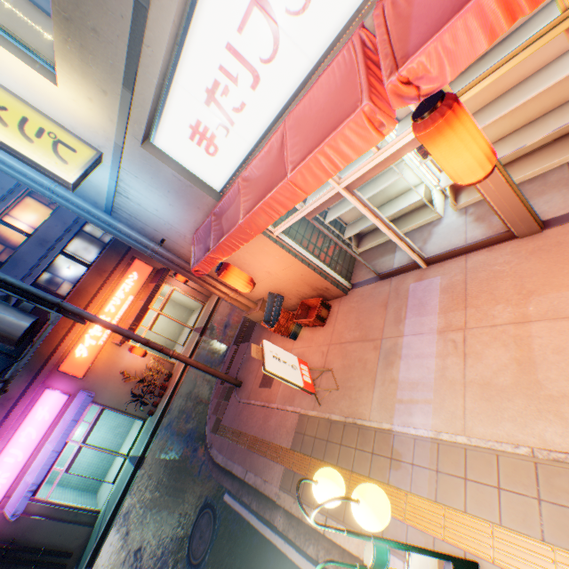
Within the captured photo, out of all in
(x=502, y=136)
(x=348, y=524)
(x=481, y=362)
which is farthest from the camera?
(x=502, y=136)

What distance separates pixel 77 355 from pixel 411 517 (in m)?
16.6

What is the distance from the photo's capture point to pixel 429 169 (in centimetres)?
575

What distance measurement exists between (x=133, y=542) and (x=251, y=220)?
12308mm

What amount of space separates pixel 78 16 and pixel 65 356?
1566 centimetres

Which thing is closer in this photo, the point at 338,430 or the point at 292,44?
the point at 292,44

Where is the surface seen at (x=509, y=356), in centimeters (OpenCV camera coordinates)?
(292, 93, 368)

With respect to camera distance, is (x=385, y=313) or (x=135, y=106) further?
(x=385, y=313)

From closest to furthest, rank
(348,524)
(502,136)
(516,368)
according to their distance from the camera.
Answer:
(516,368) → (348,524) → (502,136)

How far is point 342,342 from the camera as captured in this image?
6.37 m

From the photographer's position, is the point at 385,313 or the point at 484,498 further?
the point at 385,313

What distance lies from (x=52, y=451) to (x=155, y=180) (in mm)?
14263

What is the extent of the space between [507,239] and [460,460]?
3.37 meters

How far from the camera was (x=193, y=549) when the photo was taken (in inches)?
279

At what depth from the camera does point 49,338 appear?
46.4 ft

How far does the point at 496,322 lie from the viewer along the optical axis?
402 cm

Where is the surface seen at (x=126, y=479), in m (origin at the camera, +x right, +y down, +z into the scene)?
(-7.41, 9.17, 13.37)

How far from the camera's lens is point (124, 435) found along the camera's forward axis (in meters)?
17.6

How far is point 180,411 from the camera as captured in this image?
1311cm

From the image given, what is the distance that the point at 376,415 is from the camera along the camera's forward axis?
15.6 feet

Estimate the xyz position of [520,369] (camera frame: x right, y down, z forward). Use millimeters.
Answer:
(2915, 1049, 3514)

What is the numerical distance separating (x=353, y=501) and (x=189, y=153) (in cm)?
548

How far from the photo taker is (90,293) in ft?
51.1
